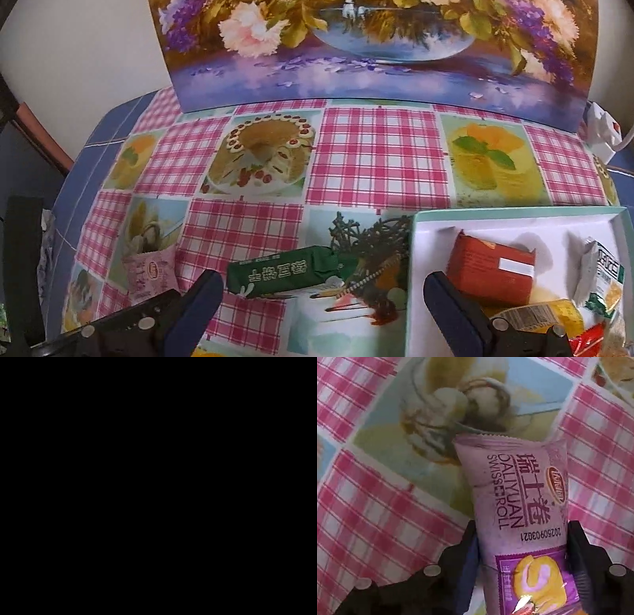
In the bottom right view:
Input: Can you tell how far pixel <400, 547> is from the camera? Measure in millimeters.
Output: roughly 133 millimeters
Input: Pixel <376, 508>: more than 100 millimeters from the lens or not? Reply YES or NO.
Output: YES
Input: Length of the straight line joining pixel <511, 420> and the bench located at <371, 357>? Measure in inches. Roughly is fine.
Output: roughly 5 inches
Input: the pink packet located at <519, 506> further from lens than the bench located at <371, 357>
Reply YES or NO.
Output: NO
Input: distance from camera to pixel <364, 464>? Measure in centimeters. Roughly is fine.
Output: roughly 14 centimeters
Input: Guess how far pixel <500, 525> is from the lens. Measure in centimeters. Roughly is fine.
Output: roughly 10 centimeters
